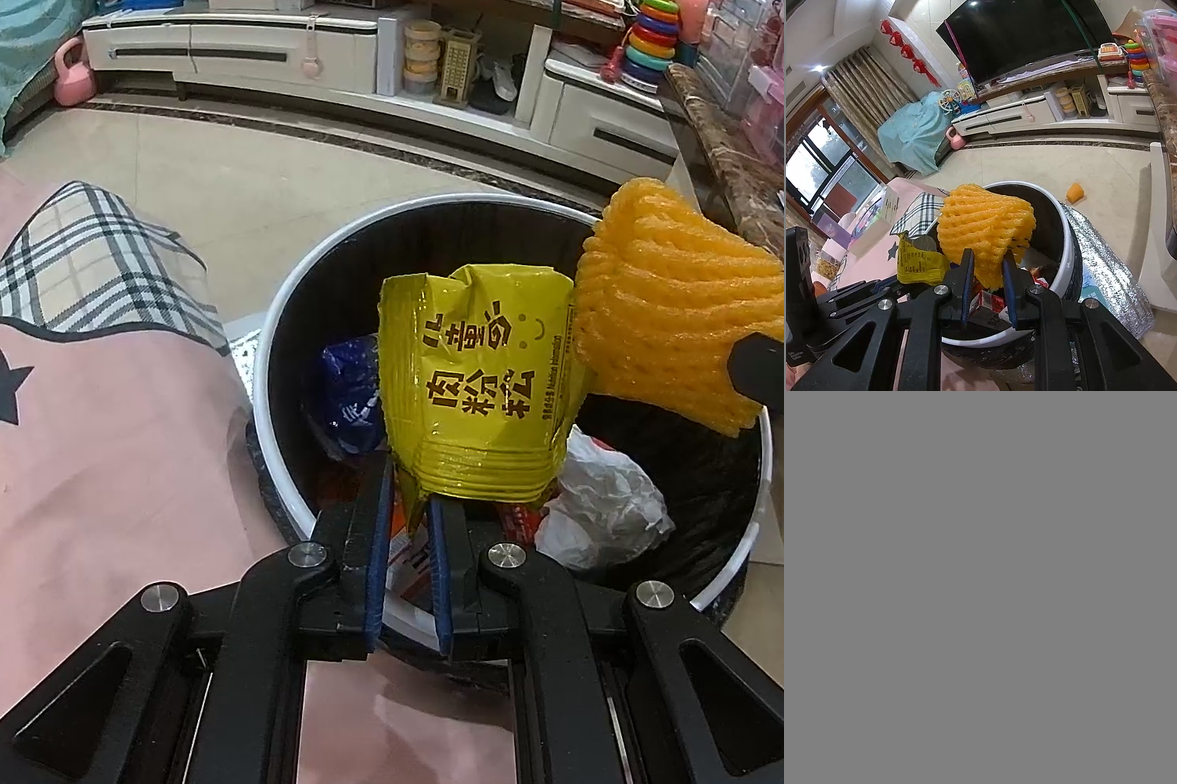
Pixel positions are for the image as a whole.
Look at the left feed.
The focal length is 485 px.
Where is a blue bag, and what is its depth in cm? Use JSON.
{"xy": [351, 403], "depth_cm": 18.1}
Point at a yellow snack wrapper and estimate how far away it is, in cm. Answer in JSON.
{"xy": [480, 375], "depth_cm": 9.6}
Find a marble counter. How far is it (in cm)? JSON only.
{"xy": [782, 218], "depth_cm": 35.6}
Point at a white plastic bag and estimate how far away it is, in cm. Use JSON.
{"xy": [602, 504], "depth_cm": 19.4}
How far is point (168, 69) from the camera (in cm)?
120.1
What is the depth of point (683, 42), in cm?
75.4
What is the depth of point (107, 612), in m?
0.123
